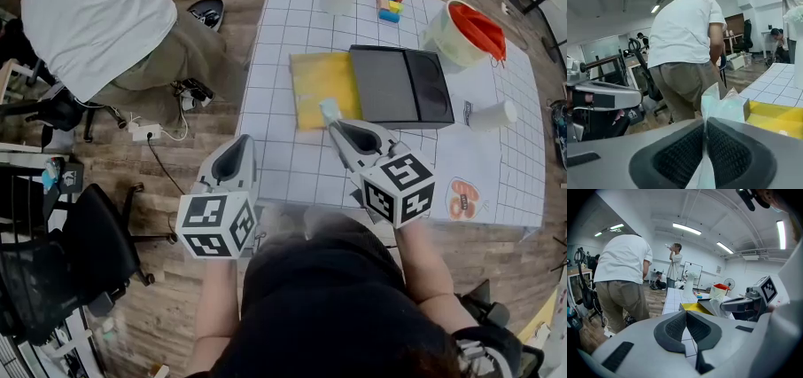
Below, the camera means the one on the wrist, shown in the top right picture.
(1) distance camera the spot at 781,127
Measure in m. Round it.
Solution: 0.25 m
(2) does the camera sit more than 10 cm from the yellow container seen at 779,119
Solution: yes
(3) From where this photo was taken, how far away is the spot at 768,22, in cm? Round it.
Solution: 238 cm
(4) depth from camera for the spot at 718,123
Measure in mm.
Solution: 103 mm
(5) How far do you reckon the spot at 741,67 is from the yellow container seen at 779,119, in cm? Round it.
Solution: 269 cm
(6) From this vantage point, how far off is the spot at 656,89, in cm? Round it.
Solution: 150 cm
